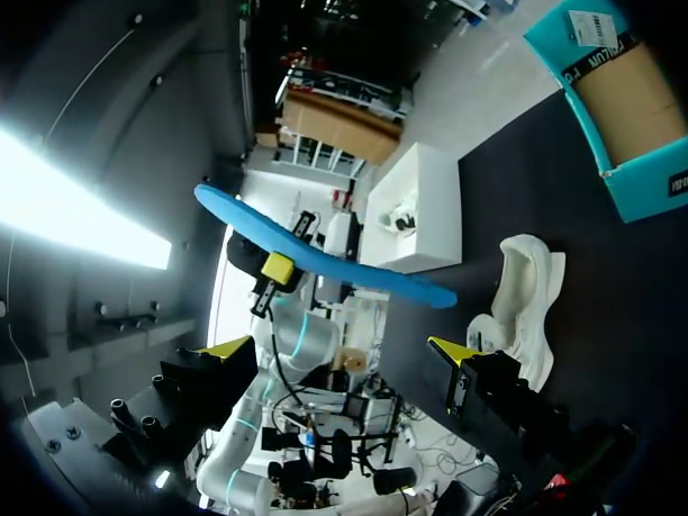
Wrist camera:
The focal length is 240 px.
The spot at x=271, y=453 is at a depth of 369 cm.
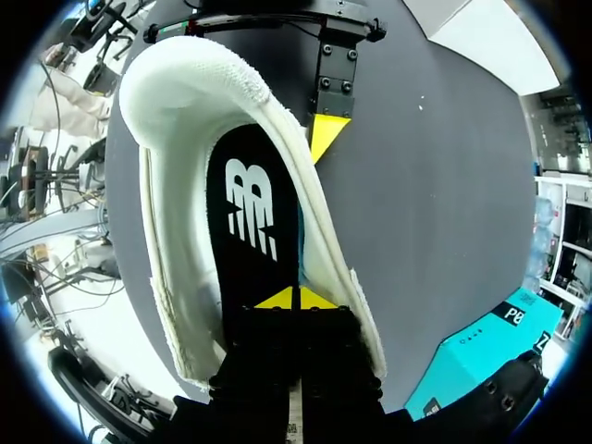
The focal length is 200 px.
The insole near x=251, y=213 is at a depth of 11 cm.
